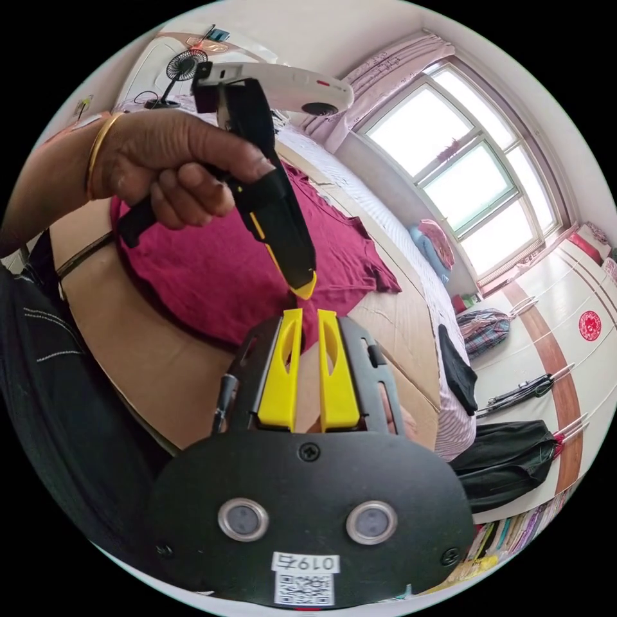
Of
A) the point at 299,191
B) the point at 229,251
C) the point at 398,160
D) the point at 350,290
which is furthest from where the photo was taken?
the point at 398,160

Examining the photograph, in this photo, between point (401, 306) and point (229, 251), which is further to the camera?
point (401, 306)

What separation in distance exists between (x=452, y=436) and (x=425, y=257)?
207.8cm

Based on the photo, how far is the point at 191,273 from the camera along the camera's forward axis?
0.207 meters

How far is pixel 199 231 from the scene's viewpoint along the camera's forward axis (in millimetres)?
238

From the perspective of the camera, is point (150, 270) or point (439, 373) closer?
point (150, 270)

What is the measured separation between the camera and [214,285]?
222 millimetres

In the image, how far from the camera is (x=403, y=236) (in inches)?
66.09

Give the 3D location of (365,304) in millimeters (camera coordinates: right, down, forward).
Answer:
(136, -20, 428)

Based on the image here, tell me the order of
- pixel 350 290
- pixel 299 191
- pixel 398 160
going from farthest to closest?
pixel 398 160 > pixel 299 191 > pixel 350 290

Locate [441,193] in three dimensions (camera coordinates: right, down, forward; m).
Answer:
(2.149, -1.952, 2.088)

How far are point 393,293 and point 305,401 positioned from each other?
0.502 meters

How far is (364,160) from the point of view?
2031 mm

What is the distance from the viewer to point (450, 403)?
23.08 inches

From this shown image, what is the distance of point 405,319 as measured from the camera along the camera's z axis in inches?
21.96

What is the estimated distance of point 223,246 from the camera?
0.838 feet

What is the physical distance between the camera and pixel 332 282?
37.4 cm

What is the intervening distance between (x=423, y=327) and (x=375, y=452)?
2.453 ft

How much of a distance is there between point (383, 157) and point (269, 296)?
10.036ft

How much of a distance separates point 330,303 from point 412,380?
31.1 cm

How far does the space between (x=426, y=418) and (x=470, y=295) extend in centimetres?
345.0

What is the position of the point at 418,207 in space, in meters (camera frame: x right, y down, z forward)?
(1.675, -1.628, 2.214)
